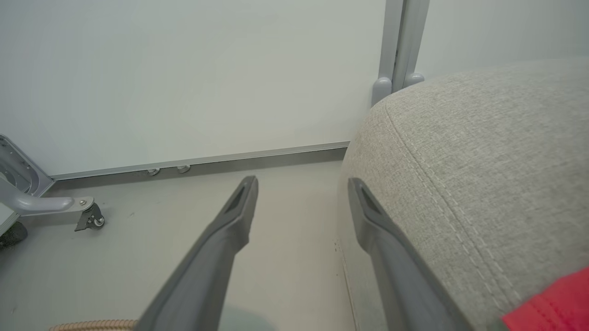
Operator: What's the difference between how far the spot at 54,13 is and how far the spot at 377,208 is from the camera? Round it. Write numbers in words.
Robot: twenty-nine centimetres
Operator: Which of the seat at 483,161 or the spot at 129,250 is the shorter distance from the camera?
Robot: the seat at 483,161
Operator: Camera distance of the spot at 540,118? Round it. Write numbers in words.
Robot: fourteen centimetres
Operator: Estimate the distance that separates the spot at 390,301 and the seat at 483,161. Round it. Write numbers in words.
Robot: twelve centimetres
